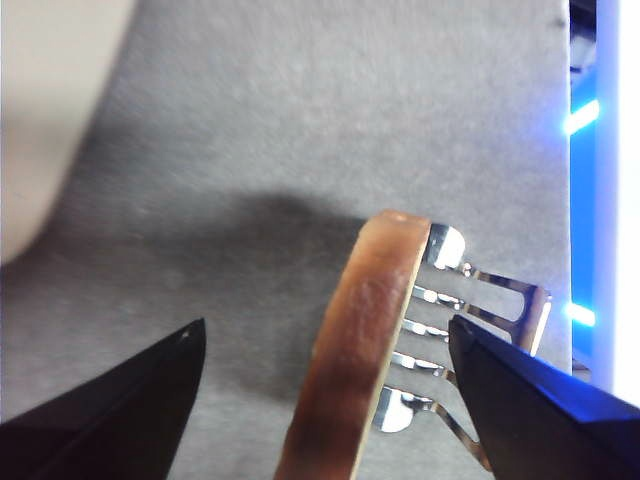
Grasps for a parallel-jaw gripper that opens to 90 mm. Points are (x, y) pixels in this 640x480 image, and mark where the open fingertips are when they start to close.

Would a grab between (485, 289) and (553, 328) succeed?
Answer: Yes

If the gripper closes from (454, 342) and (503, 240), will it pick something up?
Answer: No

